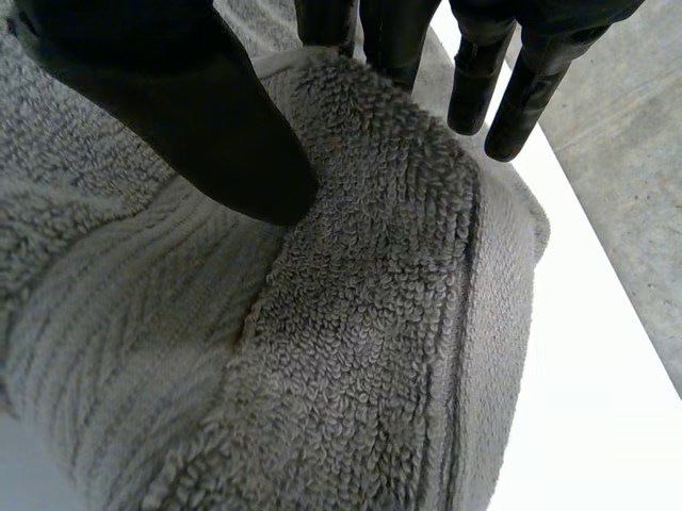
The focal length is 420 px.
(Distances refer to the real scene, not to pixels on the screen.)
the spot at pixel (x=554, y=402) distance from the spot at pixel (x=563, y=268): 5.7 inches
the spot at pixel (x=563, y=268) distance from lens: 15.9 inches
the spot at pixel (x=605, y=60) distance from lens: 20.7 inches
